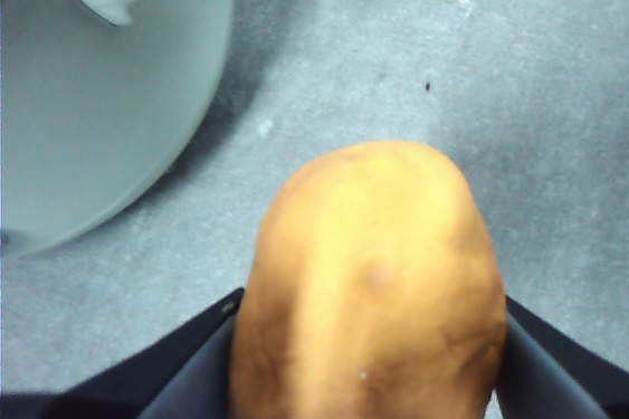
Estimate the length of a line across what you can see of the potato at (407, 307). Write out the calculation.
Real size ≈ 5.5 cm
Endpoints: (240, 307), (505, 307)
Size in the image = 505 - 240 = 265 px
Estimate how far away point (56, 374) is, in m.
0.257
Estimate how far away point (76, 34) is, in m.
0.159
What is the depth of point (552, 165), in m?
0.242
